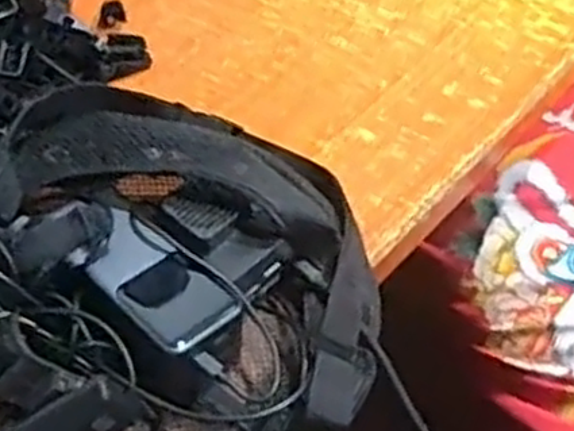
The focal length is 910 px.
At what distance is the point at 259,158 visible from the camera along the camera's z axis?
55.9 centimetres

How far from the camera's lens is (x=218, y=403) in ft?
1.70

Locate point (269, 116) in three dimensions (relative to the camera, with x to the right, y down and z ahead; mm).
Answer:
(-12, -71, 654)

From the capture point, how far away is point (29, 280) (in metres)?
0.51

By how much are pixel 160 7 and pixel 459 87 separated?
0.25m

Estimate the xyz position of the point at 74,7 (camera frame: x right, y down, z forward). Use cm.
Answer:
(-17.0, -16.8, 72.9)

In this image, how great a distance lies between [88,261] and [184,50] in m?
0.25

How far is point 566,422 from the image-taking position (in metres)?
0.64

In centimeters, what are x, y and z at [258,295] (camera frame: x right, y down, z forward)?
(-1.7, 4.7, 54.5)

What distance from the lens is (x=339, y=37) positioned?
27.37 inches

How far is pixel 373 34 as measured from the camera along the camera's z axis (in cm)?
69.6

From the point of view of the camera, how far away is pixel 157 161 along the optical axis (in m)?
0.57

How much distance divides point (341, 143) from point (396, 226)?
0.08 m

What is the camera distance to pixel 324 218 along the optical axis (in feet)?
1.79

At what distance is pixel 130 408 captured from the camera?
18.50 inches
